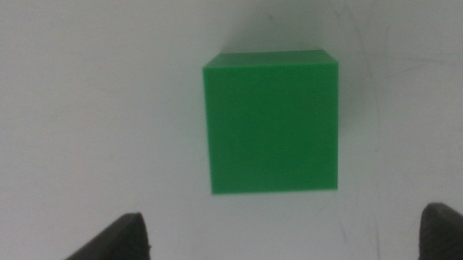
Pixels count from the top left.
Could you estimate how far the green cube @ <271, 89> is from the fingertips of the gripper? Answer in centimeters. The gap is 6 cm.
